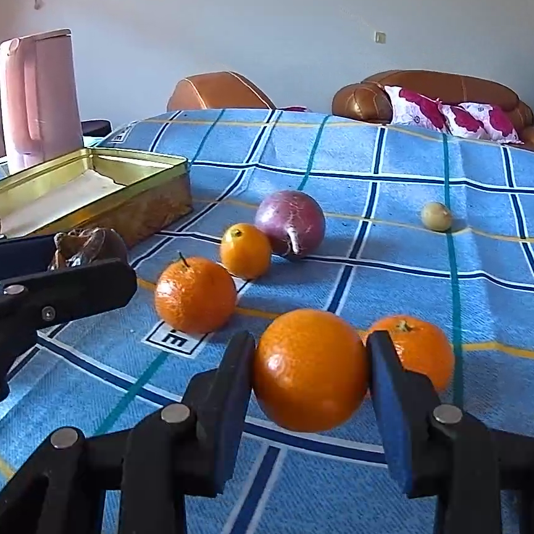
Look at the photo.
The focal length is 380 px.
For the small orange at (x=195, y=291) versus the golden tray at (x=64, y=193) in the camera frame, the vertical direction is down.
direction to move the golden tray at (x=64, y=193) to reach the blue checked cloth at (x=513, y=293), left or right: right
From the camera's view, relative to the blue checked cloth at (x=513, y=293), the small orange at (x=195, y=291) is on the left.
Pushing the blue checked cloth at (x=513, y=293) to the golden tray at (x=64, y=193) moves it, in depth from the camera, farther
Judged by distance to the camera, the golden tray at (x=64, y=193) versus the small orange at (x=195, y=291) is farther.
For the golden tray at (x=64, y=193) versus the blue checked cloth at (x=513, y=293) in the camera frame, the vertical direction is up.
